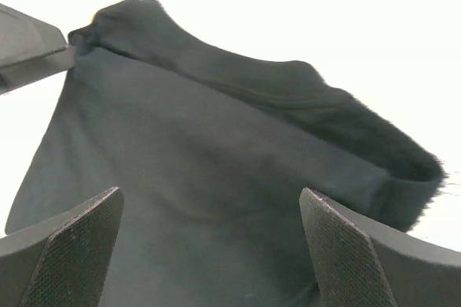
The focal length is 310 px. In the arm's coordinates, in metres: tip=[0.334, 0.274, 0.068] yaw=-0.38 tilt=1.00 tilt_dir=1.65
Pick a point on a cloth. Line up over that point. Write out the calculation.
Cloth: pixel (221, 190)
Where the gripper would land: (248, 186)
Offset right in the picture ~ -0.018 m
Offset up in the picture ~ -0.003 m
Picture right, in the arm's axes = (cos(yaw), sin(yaw)) = (cos(-0.38), sin(-0.38)) = (0.929, -0.371)
Picture up, in the arm's axes = (-sin(yaw), cos(yaw)) = (0.371, 0.929)
Move = offset right * picture right + offset up * picture up = -0.018 * (0.929, -0.371) + (-0.003) * (0.371, 0.929) = (-0.018, 0.004) m
Goal = tip + move = (0.334, 0.274) + (-0.018, 0.004) = (0.316, 0.278) m
Length of the move = sqrt((-0.018)**2 + 0.004**2) = 0.018 m
Lined up before the move (within 0.02 m)? 0.018 < 0.02, so yes
